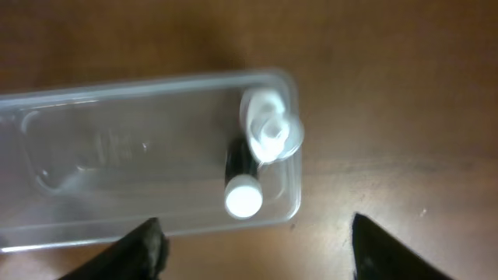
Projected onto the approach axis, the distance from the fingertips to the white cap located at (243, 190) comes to 93 millimeters.
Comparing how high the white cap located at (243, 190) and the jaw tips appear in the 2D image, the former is higher.
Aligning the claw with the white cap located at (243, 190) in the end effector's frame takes 3 millimeters left and 50 millimeters down.
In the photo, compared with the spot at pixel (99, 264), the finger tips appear higher.
